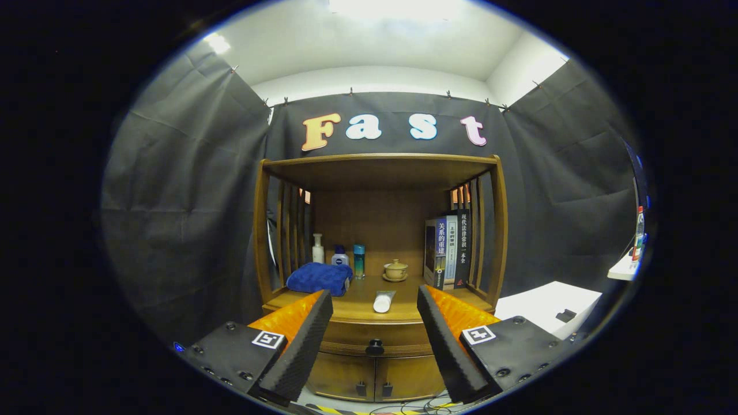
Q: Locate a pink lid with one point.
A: No pink lid in view, so I can't say.
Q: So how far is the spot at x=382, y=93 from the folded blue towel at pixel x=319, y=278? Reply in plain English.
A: The actual distance between the spot at x=382, y=93 and the folded blue towel at pixel x=319, y=278 is close to 1.539 m.
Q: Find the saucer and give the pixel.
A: x=400, y=279
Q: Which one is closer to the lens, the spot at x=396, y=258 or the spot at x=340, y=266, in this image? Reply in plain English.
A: Looking at the spot at x=396, y=258 and the spot at x=340, y=266, the camera sits closer to the spot at x=340, y=266.
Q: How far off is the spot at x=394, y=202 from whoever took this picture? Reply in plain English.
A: The spot at x=394, y=202 has a depth from the camera of 0.737 m.
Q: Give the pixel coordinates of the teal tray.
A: I can't find the teal tray in this picture.
